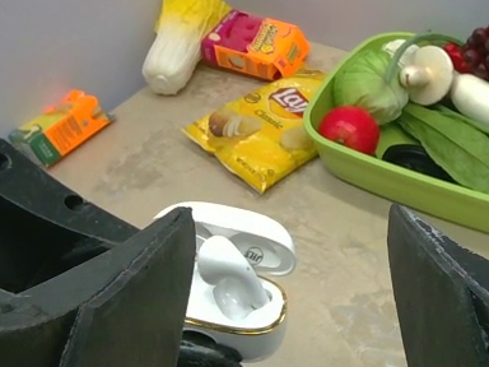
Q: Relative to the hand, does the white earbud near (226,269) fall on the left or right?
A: Left, that's it.
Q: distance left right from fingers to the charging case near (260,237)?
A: Just about 10mm to the left.
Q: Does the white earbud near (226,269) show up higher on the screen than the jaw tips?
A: No.
